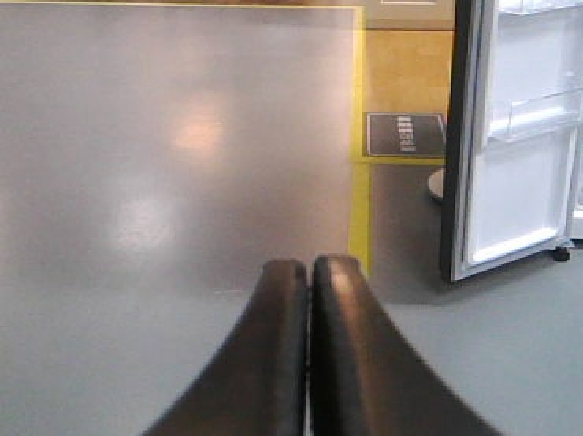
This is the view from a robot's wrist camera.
(1) the camera and the spot at pixel (x=382, y=224) less than 10 feet apart?
Solution: Yes.
(2) the camera and the spot at pixel (x=172, y=151) less than 10 feet apart?
Solution: Yes.
(3) the camera and the spot at pixel (x=523, y=266) less than 3 feet apart?
Solution: No.
(4) the camera and the spot at pixel (x=141, y=370) less than 8 feet apart?
Solution: Yes.
(5) the camera and the spot at pixel (x=371, y=129) less than 5.3 feet apart?
Solution: No.
